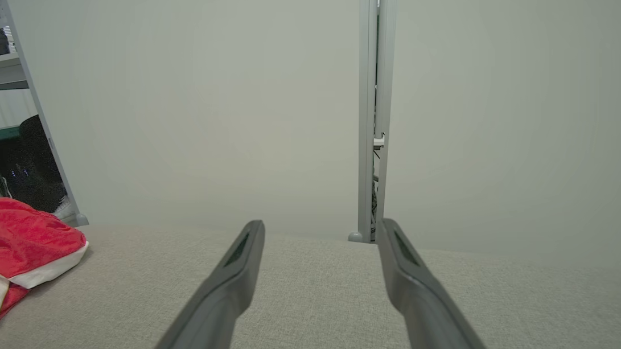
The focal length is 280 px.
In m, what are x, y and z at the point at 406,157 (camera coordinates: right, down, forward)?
(0.225, -0.039, 0.660)

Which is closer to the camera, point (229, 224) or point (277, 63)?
point (277, 63)

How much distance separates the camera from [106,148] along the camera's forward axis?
2.793 feet

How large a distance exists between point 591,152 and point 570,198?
4.06 inches

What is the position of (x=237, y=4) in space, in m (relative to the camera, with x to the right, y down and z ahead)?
(-0.161, -0.373, 0.656)

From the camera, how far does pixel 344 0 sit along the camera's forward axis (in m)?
0.605

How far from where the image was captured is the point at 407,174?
2.194 feet

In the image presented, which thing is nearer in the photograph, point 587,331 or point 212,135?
point 587,331

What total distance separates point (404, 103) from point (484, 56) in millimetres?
171

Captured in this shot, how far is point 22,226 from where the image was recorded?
0.378 meters

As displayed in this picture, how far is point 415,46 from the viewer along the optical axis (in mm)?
598

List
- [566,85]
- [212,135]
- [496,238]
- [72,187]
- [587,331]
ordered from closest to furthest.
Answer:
[587,331]
[566,85]
[496,238]
[212,135]
[72,187]

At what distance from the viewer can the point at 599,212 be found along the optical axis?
0.568m

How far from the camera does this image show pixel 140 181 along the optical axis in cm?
85.7

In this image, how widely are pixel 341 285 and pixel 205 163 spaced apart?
585mm

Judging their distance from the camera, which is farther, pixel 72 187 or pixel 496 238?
pixel 72 187

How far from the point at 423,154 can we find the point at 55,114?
1.063m

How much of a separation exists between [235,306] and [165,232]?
0.527m

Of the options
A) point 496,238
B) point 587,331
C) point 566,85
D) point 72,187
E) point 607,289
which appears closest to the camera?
point 587,331

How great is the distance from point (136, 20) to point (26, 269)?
0.629 meters

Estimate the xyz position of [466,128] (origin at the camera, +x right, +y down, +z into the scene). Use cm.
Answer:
(33.7, -9.9, 60.7)

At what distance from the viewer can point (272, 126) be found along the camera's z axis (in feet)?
2.331

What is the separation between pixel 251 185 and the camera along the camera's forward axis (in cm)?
77.0
